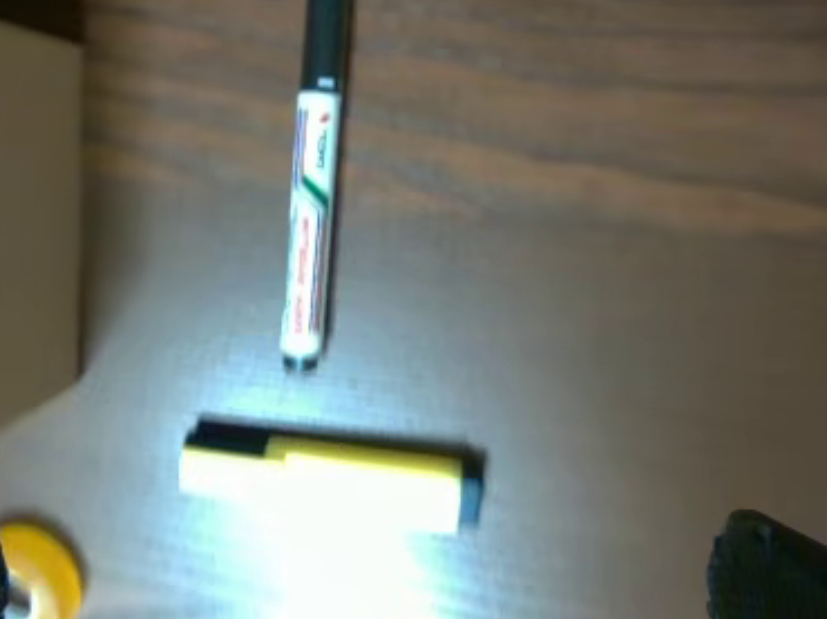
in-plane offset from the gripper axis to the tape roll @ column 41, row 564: 13 cm left, 16 cm down.
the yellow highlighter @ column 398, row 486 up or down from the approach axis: Down.
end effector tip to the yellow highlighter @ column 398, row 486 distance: 18 cm.
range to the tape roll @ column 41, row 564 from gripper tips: 26 cm.
